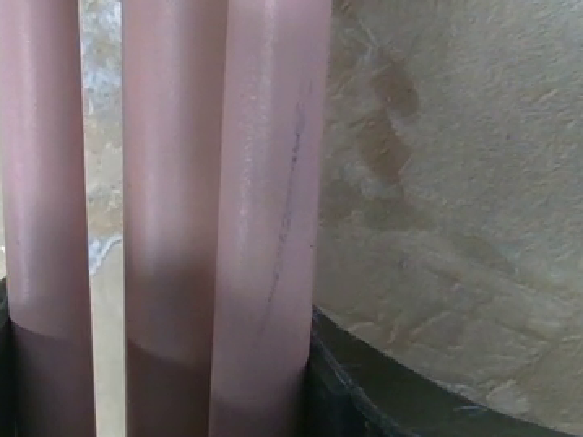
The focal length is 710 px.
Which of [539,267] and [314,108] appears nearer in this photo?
[314,108]

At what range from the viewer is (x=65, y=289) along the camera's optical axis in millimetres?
101

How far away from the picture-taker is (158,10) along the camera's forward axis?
0.093 m

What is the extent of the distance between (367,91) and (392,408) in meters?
0.087

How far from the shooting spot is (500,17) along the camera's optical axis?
0.468ft

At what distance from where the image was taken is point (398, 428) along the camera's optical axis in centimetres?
7.3

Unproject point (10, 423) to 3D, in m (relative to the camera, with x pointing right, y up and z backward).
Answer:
(-0.044, -0.033, -0.106)

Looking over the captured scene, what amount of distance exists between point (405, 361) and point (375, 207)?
3.4 centimetres

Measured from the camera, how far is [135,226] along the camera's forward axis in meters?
0.102

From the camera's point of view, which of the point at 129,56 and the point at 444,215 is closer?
the point at 129,56

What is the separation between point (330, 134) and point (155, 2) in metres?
0.073

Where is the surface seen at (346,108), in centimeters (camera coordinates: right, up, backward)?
(1.1, 2.4, -15.8)

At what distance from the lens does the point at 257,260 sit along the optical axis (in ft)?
0.301

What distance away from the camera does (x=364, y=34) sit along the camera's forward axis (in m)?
0.153

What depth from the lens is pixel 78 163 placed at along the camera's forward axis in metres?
0.100

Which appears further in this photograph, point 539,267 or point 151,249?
point 539,267

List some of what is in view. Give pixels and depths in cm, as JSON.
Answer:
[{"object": "legs", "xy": [168, 127], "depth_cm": 9.6}]

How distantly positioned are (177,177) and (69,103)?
0.063 feet
